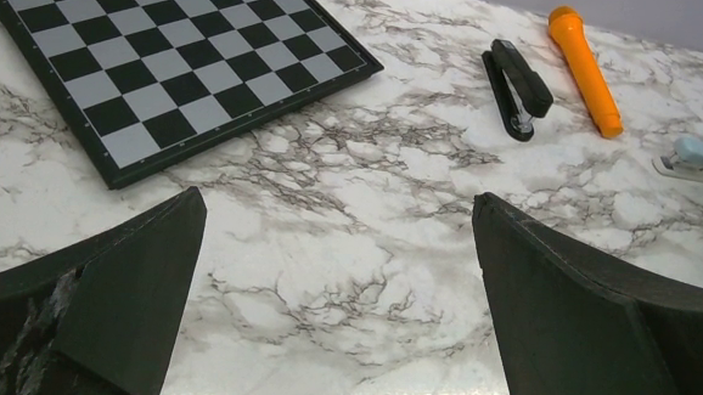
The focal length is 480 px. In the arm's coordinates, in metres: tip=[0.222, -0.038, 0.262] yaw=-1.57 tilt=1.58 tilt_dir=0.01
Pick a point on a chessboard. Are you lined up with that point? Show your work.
Chessboard: pixel (172, 40)
Where the gripper would land, going straight down: (252, 392)
Offset right in the image ≈ -0.131 m
Offset up in the image ≈ 0.314 m
Image right, in the arm's axes = (cos(yaw), sin(yaw)) = (cos(-1.57), sin(-1.57)) = (0.001, -1.000)
Image up, in the arm's axes = (-sin(yaw), cos(yaw)) = (1.000, 0.001)
Move = offset right × image right + offset up × image up = -0.131 × (0.001, -1.000) + 0.314 × (1.000, 0.001) = (0.314, 0.131) m
New position = tip + move = (0.222, -0.038) + (0.314, 0.131) = (0.536, 0.093) m
Distance to move = √(0.314² + 0.131²) = 0.340 m
Lined up (within 0.02 m)? 0.340 ≥ 0.02, so no
